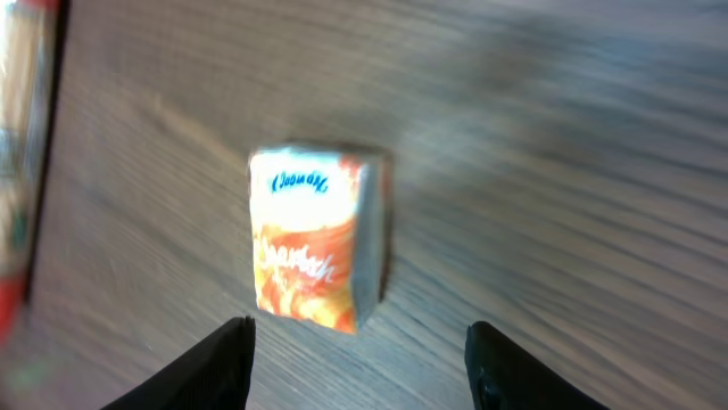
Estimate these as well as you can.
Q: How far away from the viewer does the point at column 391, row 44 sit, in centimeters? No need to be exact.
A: 14 centimeters
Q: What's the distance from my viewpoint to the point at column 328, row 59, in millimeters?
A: 154 millimeters
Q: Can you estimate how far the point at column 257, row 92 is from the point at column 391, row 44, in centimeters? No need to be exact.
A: 7 centimeters
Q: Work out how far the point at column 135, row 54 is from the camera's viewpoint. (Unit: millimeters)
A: 188 millimeters
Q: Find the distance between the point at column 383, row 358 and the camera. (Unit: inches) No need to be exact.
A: 7 inches
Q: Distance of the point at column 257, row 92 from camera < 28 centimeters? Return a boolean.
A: true
